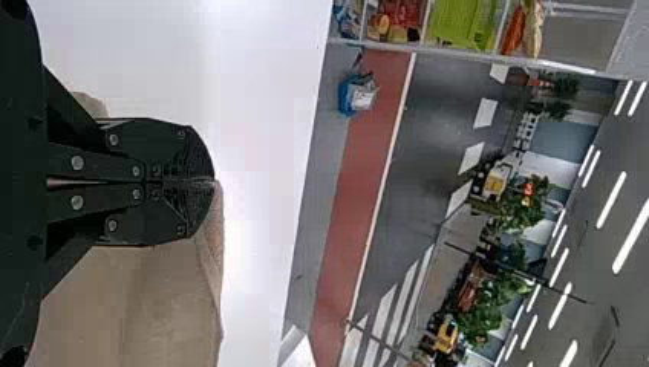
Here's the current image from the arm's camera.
Measured from the camera, the farther of the surface at (91, 49) and the surface at (599, 236) is the surface at (599, 236).
The surface at (349, 236) is at a depth of 9.9 ft.
Relative to the camera, the surface at (642, 178) sits at a depth of 18.7 ft.
Of the surface at (351, 110) and the surface at (421, 132), the shallower in depth is the surface at (351, 110).
The depth of the surface at (372, 23) is 4.7 ft.
